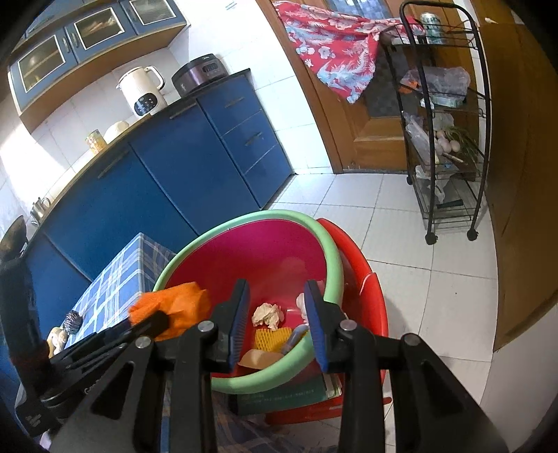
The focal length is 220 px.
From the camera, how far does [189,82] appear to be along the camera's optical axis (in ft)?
3.019

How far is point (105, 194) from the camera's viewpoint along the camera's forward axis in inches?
22.60

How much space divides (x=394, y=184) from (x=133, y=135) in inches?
48.16

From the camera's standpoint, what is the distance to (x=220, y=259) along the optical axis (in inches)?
13.60

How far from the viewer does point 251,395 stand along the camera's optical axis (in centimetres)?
33.8

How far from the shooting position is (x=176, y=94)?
3.456ft

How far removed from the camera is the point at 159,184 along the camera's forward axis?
0.745 metres

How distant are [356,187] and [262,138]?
0.602 m

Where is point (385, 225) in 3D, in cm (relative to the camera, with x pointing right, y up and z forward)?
(46.7, 2.0, 84.0)

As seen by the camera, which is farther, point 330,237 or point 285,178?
point 285,178

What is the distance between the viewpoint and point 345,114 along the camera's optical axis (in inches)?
36.89

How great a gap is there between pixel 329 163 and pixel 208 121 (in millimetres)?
750

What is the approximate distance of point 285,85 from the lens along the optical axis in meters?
0.963

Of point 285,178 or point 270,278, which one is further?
point 285,178

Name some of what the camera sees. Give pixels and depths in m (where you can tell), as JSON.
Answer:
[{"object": "red plastic stool", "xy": [369, 299], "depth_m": 0.200}, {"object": "orange plastic bag", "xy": [181, 303], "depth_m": 0.165}, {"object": "red floral cloth", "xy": [334, 45]}, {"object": "brown scrap", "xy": [259, 359], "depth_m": 0.344}, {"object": "steel scrubber", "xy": [73, 320]}, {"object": "yellow foam net", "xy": [270, 339]}]

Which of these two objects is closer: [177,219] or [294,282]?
[294,282]

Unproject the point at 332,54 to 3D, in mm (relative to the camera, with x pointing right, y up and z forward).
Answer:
(229, 739, 651)

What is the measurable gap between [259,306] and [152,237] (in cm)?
56.9
